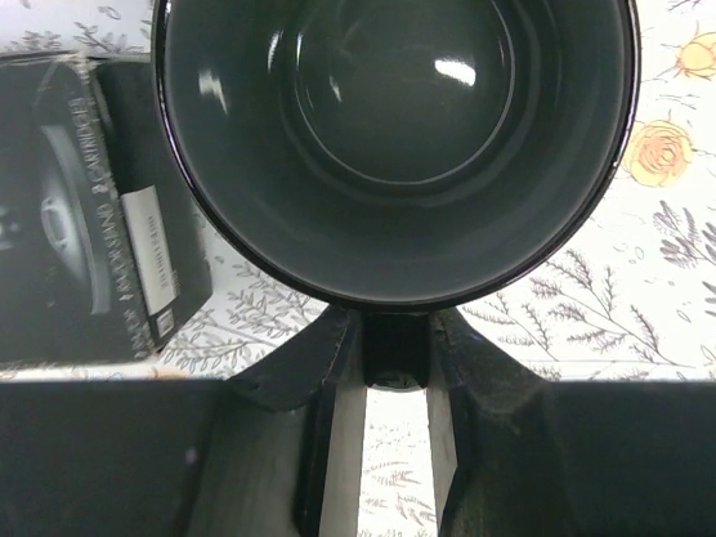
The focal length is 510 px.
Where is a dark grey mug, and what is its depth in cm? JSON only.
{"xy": [395, 98], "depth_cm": 13.4}
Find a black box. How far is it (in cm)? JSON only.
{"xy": [72, 308], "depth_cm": 16.1}
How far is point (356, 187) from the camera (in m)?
0.136
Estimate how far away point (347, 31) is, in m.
0.128
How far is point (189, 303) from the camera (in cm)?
19.0
